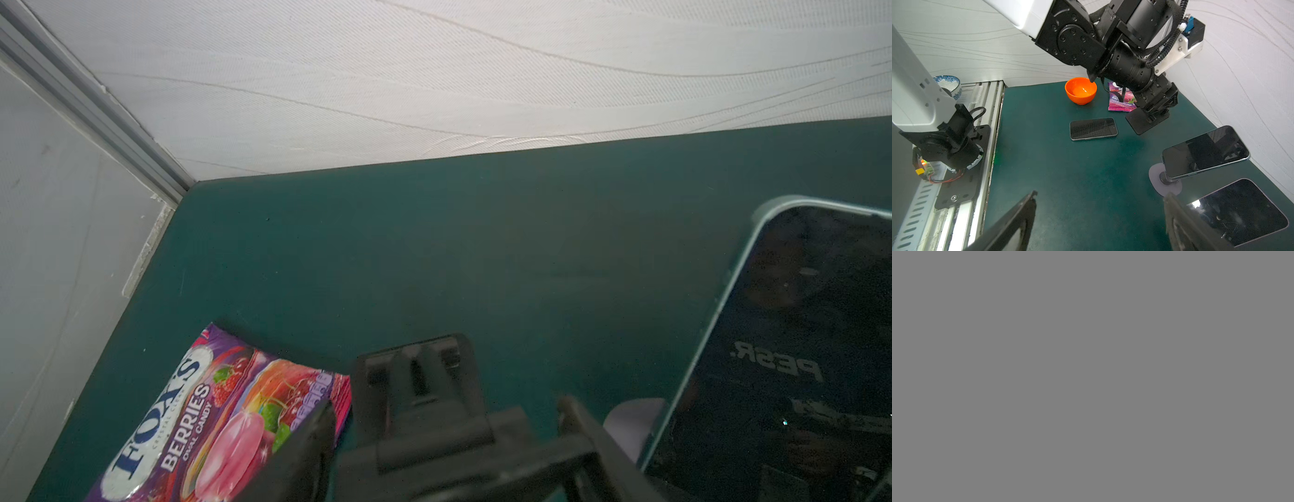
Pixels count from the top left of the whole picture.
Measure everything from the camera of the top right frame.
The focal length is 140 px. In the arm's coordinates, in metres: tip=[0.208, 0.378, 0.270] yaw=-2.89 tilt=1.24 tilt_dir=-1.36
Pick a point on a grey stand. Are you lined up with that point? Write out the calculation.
Grey stand: pixel (1172, 187)
Where the gripper would land if lowered vertically: (1083, 245)
Error right in the image ≈ 0.218 m
Error up in the image ≈ 0.105 m
Image right, in the arm's axes = (cos(yaw), sin(yaw)) = (cos(-2.89), sin(-2.89)) = (-0.969, -0.249)
Image up, in the arm's axes = (-sin(yaw), cos(yaw)) = (0.249, -0.969)
Move = error right × image right + error up × image up = 0.218 × (-0.969, -0.249) + 0.105 × (0.249, -0.969) = (-0.185, -0.156) m
Target = tip + move = (0.208, 0.378) + (-0.185, -0.156) = (0.023, 0.222) m
Distance to move = √((-0.185)² + (-0.156)²) = 0.242 m
Lined up (within 0.02 m)? 0.242 ≥ 0.02, so no
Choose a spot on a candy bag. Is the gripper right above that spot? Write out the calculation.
Candy bag: pixel (1118, 106)
Where the gripper would land if lowered vertically: (1083, 245)
Error right in the image ≈ 0.101 m
Error up in the image ≈ 0.363 m
Image right, in the arm's axes = (cos(yaw), sin(yaw)) = (cos(-2.89), sin(-2.89)) = (-0.969, -0.249)
Image up, in the arm's axes = (-sin(yaw), cos(yaw)) = (0.249, -0.969)
Move = error right × image right + error up × image up = 0.101 × (-0.969, -0.249) + 0.363 × (0.249, -0.969) = (-0.007, -0.377) m
Target = tip + move = (0.208, 0.378) + (-0.007, -0.377) = (0.201, 0.001) m
Distance to move = √((-0.007)² + (-0.377)²) = 0.377 m
Lined up (within 0.02 m)? 0.377 ≥ 0.02, so no
